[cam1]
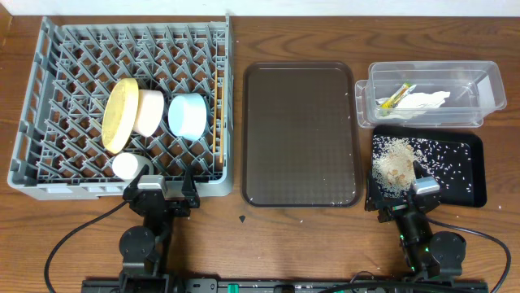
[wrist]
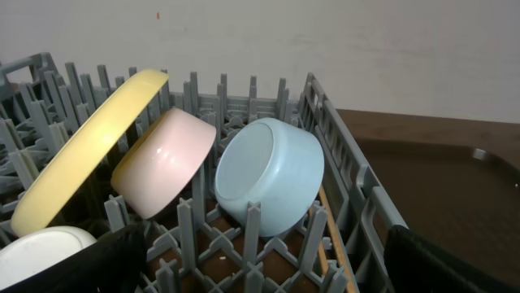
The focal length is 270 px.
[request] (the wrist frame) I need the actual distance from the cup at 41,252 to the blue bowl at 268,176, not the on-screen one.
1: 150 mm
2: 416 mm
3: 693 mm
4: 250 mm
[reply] 1: 150 mm
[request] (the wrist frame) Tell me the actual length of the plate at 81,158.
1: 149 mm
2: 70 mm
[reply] 1: 149 mm
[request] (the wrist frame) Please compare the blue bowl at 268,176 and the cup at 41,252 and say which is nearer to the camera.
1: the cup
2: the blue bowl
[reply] 1: the cup
